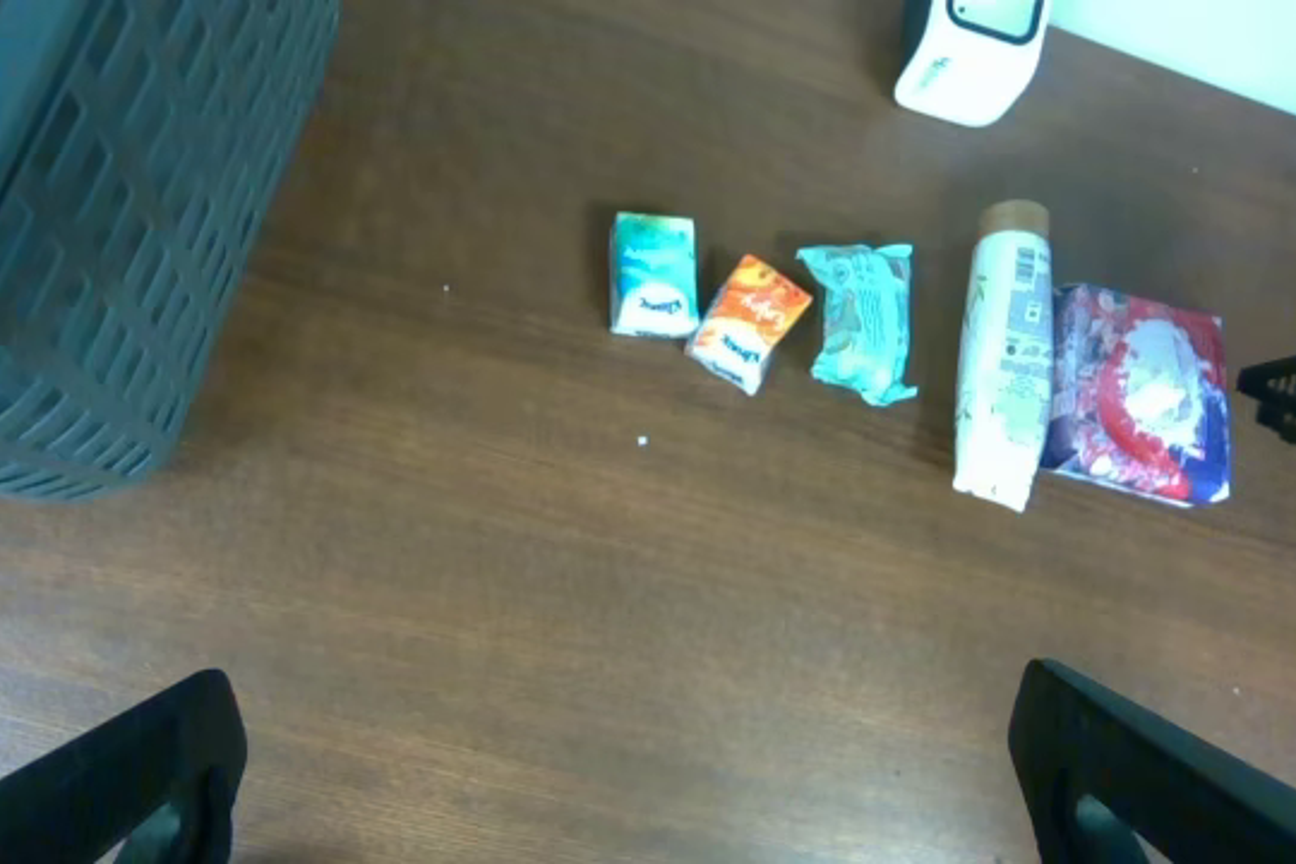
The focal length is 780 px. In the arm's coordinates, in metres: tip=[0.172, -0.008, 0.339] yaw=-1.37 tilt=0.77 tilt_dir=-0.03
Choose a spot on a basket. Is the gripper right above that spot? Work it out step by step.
Basket: pixel (85, 130)
Spot straight below the gripper: (489, 672)
Gap right in the picture ≈ -0.141 m
Gap up in the picture ≈ 0.155 m
Picture right, in the arm's axes = (cos(yaw), sin(yaw)) = (cos(-1.37), sin(-1.37)) = (0.199, -0.980)
Picture up, in the arm's axes = (-sin(yaw), cos(yaw)) = (0.980, 0.199)
Move = gap right × picture right + gap up × picture up = -0.141 × (0.199, -0.980) + 0.155 × (0.980, 0.199) = (0.124, 0.169) m
Target = tip + move = (0.172, -0.008) + (0.124, 0.169) = (0.296, 0.161) m
Distance to move = √(0.124² + 0.169²) = 0.210 m
Lined up (within 0.02 m)? 0.210 ≥ 0.02, so no
